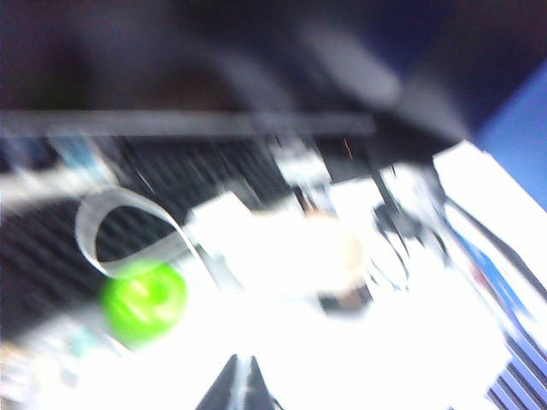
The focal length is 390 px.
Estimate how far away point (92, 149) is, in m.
0.520
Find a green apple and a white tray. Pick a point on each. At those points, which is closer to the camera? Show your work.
Green apple: at (143, 299), depth ≈ 37.2 cm
White tray: at (291, 256), depth ≈ 57.2 cm
Depths: 37.2 < 57.2
Closer: green apple
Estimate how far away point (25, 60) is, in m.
0.314
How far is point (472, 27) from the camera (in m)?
0.614
